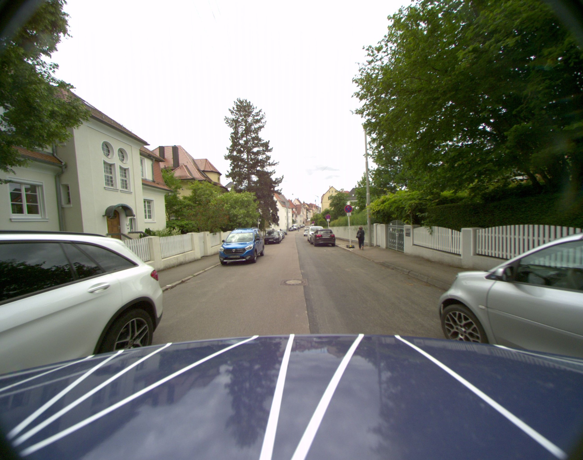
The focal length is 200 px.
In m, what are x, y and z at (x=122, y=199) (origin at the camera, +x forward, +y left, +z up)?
(12.92, 10.71, 2.05)

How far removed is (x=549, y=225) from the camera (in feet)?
16.0

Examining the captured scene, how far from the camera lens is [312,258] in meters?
12.1

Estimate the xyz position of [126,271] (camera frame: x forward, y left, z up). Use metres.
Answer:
(2.67, 2.17, -0.51)

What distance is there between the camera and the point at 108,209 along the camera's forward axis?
38.6ft

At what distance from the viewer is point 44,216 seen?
9662 mm

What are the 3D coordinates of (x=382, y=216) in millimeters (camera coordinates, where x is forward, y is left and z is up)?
(12604, -5510, 973)

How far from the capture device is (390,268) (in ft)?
27.8

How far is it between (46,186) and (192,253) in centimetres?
721

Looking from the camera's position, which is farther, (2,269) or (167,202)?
(167,202)

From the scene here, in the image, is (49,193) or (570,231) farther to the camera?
(49,193)

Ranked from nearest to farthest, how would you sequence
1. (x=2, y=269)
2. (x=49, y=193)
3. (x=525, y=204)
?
(x=2, y=269) → (x=525, y=204) → (x=49, y=193)

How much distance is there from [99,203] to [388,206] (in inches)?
624

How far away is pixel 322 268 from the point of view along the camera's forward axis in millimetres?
9073

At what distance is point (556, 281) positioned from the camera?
1.78m

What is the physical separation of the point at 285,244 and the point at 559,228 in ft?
67.2

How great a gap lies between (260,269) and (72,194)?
33.6ft

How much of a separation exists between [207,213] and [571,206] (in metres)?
15.0

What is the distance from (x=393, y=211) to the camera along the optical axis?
1052cm

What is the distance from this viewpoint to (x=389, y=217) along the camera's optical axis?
1353cm

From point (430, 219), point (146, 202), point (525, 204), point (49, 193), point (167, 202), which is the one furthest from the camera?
point (167, 202)

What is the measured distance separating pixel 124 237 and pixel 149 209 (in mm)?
6446

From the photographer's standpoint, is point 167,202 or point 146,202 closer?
point 146,202
